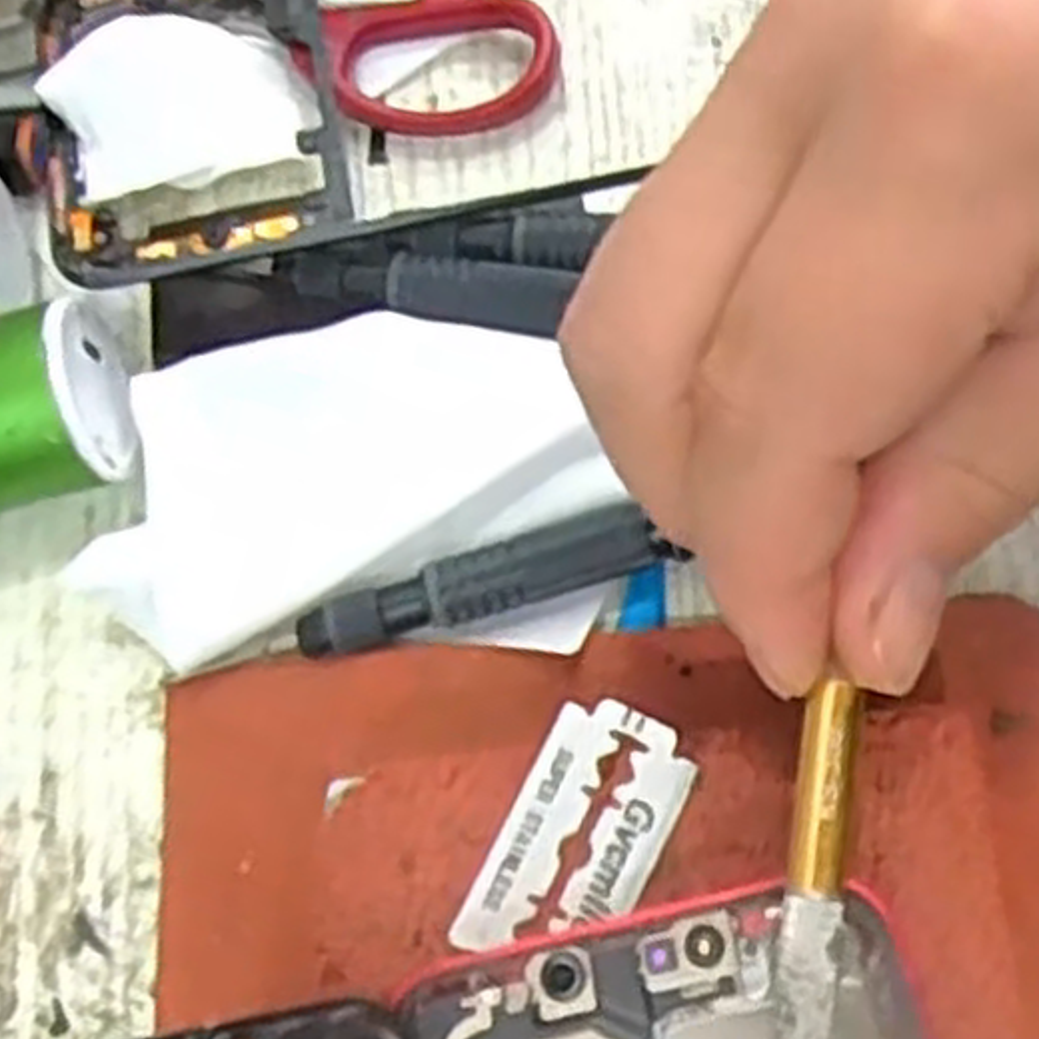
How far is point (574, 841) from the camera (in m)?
0.21
